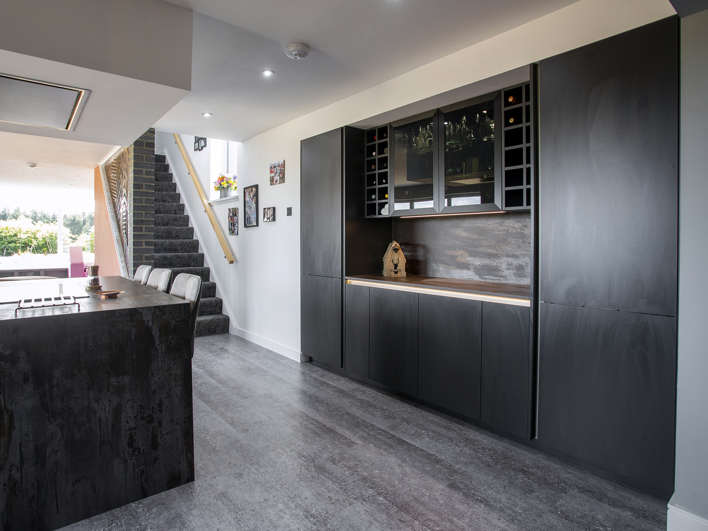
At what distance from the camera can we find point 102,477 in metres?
1.80

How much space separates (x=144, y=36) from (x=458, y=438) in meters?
2.92

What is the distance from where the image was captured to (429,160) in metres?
3.05

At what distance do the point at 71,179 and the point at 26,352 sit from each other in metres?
8.94

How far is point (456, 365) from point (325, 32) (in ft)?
7.44

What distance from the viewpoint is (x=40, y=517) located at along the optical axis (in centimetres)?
166

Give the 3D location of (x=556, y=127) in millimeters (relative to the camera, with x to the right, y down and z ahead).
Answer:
(1070, -728, 2210)

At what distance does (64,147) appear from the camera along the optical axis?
18.8ft

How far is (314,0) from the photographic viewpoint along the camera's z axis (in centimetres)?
219

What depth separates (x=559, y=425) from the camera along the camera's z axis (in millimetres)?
2226

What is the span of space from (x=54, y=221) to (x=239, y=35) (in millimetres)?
12354

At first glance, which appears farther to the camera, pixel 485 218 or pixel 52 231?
pixel 52 231

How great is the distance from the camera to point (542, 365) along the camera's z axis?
2291 mm

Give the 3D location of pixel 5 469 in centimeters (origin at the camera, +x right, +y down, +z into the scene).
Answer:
(-138, 80, 159)

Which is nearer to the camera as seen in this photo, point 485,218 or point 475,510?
point 475,510

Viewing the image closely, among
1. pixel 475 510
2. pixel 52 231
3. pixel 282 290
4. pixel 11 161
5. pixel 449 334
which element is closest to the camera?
pixel 475 510

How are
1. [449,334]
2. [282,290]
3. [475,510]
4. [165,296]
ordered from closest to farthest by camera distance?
[475,510], [165,296], [449,334], [282,290]

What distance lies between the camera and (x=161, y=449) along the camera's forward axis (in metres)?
1.96

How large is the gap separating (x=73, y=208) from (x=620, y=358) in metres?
14.1

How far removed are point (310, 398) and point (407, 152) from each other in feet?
6.82

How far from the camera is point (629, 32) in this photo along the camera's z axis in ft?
6.39

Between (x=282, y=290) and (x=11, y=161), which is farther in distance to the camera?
(x=11, y=161)

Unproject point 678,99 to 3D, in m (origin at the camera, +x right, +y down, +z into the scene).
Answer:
(1.39, -0.71, 1.81)
